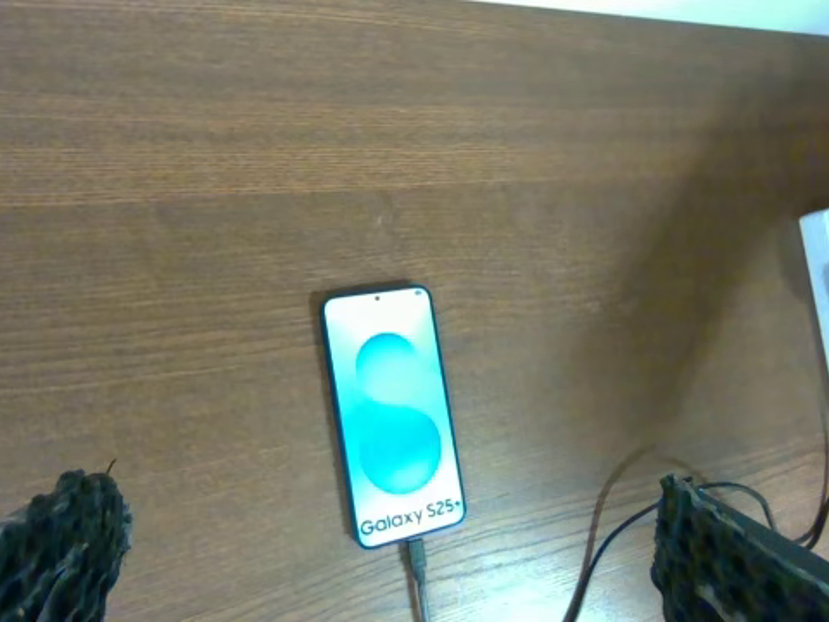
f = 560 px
how far forward must the claw go to be level with the phone ~22.8 cm
how much do we shift the wrist sideways to center the fingers on the phone left by 0.6 cm
